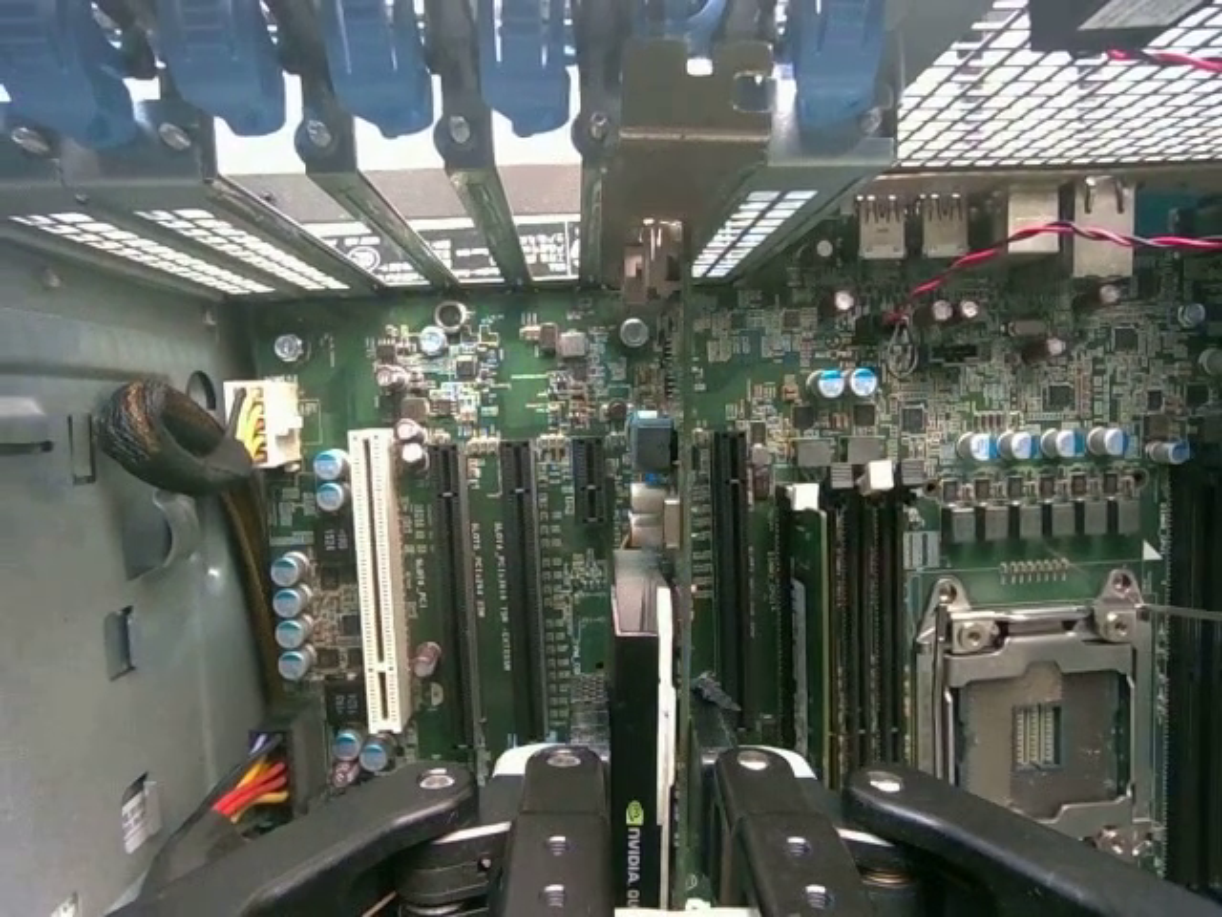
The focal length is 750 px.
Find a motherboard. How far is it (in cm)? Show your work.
Position in the image: (892, 497)
Edge pixels: (275, 588), (1171, 525)
Apparent span = √((1171 - 275)² + (588 - 525)²) = 898 px
Real span ≈ 27.3 cm
Depth = focal length × real span / apparent span = 750 × 27.3 / 898 = 22.8 cm
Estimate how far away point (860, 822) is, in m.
0.095
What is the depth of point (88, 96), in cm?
9.7
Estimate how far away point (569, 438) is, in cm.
22.2
